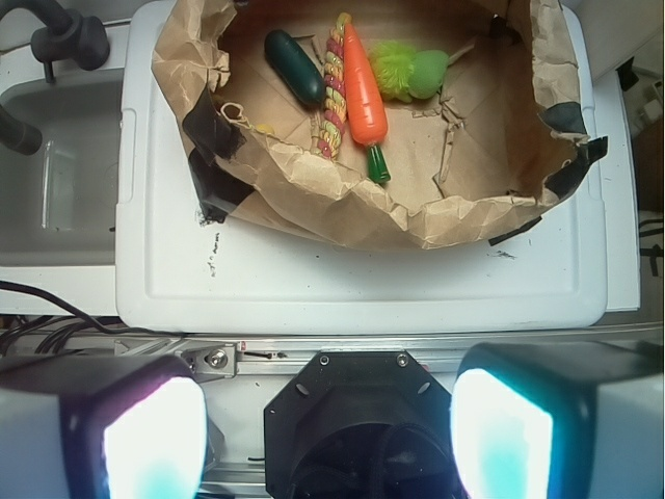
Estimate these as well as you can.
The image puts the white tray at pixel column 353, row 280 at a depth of 257mm.
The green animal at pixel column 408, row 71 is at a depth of 239mm.
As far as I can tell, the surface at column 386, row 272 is 256mm from the camera.
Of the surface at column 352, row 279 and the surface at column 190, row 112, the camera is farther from the surface at column 352, row 279.
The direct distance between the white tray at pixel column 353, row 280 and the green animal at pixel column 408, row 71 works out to 156mm.
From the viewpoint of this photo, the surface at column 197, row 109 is 167mm away.
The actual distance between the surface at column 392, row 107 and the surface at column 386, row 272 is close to 125mm.
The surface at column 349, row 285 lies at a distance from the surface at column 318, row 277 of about 24mm.
